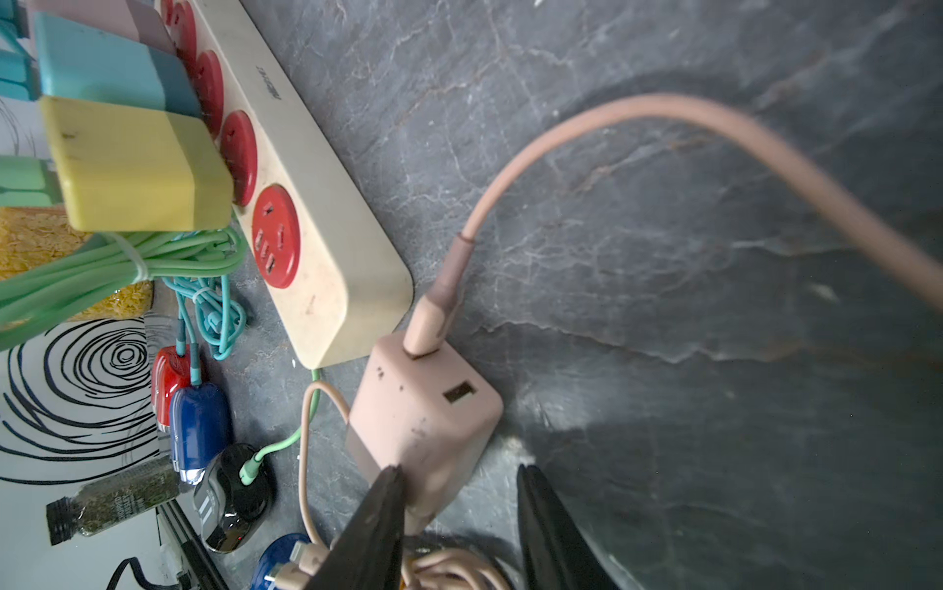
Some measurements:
Input: Hey, is the yellow charger at (x=145, y=177) at most 8 cm away from the gripper's fingertips if you measure in a straight line? Answer yes or no.
Output: no
Input: If the pink charger at (x=129, y=19) were slid to the scuffed cream power strip at (x=332, y=269), which way would it move in the image, down or up?
Output: down
Input: hey, in this photo is the scuffed cream power strip at (x=332, y=269) on the left or right side of the yellow charger at (x=145, y=177)?
Output: right
Input: Down or up in the picture: which way must the scuffed cream power strip at (x=332, y=269) go to end up at the teal charger at (x=96, y=66)?
Output: up
